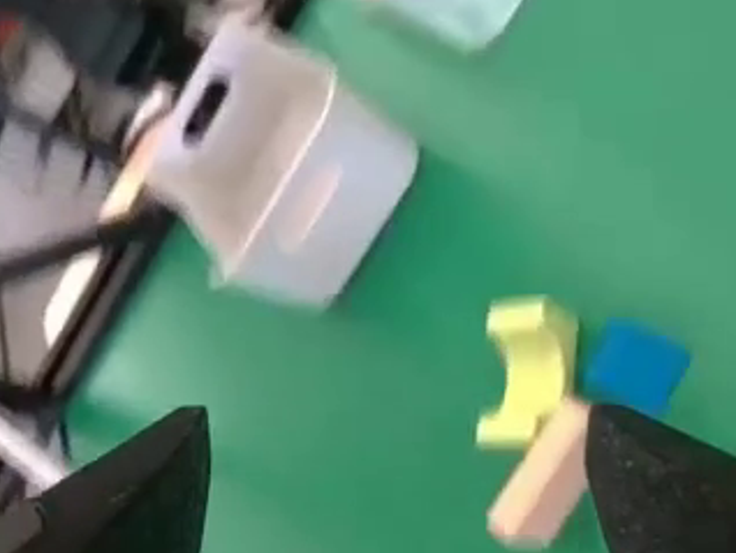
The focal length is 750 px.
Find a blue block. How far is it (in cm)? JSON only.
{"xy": [639, 362], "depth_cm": 29.0}
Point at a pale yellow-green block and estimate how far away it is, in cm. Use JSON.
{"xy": [533, 327], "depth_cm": 31.5}
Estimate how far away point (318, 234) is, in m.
0.427
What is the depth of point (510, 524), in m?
0.294
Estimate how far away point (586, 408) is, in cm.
28.6
